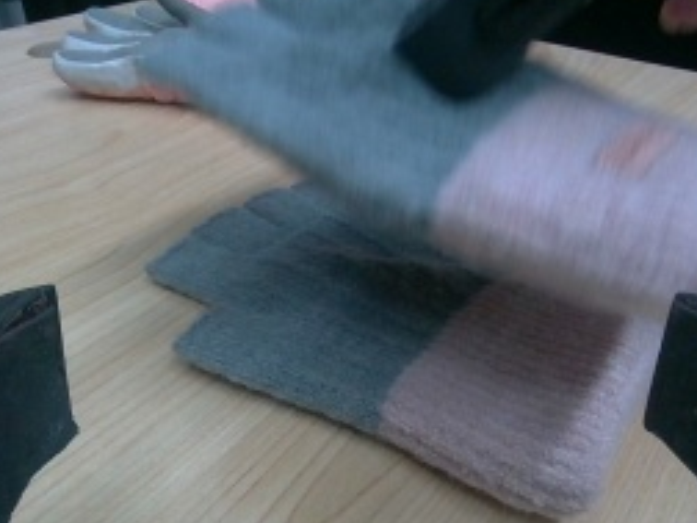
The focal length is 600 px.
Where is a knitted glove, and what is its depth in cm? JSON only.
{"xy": [466, 366], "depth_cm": 16.1}
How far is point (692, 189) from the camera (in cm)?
11.8
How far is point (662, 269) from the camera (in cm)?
11.0
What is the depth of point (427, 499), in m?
0.14
